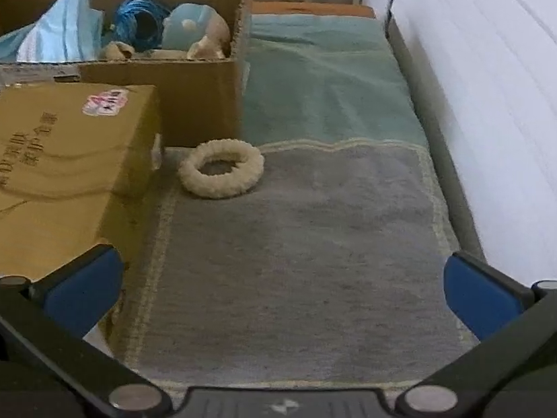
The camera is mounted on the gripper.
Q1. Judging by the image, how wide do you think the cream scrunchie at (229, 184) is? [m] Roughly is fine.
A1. That'd be about 0.05 metres.

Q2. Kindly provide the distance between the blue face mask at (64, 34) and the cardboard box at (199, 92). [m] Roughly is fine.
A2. They're about 0.10 metres apart.

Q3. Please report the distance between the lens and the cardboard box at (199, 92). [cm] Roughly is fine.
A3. It's roughly 28 centimetres from the lens.

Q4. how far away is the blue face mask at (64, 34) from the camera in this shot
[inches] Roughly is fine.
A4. I'd estimate 11 inches.

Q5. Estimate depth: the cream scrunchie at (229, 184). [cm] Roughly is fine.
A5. The depth is 27 centimetres.

